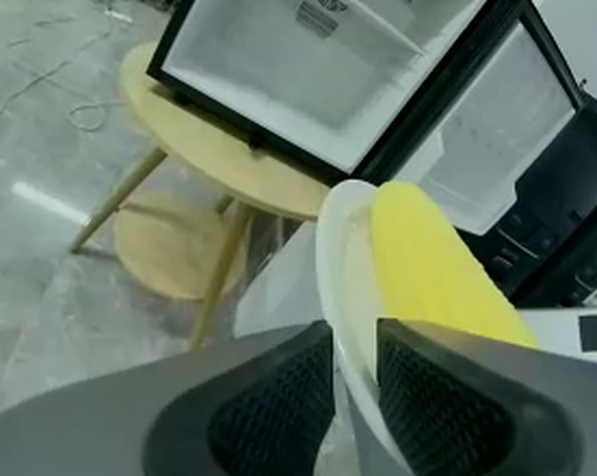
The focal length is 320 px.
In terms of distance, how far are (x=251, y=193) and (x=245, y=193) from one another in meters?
0.01

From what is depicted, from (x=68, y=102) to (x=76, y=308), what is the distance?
3.402ft

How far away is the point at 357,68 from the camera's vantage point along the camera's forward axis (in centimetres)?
65.7

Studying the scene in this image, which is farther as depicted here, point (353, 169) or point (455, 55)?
point (353, 169)

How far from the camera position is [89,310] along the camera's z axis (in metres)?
0.91

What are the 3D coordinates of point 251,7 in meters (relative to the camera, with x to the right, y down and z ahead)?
(-0.113, -0.471, 0.575)

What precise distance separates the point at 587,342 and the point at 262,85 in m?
0.70

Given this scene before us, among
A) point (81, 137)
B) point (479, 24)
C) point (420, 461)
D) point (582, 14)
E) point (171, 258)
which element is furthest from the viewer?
point (81, 137)

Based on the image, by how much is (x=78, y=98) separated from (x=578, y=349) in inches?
75.14

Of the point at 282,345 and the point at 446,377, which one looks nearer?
the point at 446,377

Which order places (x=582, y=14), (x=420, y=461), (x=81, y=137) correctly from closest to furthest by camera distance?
(x=420, y=461), (x=582, y=14), (x=81, y=137)

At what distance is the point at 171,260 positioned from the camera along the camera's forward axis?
857mm

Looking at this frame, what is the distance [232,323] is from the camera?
1.19 metres

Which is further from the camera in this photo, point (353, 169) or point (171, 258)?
point (171, 258)

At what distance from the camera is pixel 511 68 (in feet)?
1.45

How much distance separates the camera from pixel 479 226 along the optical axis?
705 mm

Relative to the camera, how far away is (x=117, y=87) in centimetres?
163.1

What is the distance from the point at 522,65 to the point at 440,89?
18.2 centimetres

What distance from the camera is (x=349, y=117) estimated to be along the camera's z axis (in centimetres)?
68.8

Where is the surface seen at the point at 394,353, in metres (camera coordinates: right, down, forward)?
(0.031, 0.039, 0.105)

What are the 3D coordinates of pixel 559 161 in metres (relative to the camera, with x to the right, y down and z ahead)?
(0.859, -0.221, 0.854)

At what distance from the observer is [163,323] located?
3.375 ft

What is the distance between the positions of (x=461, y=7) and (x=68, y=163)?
140.4 centimetres
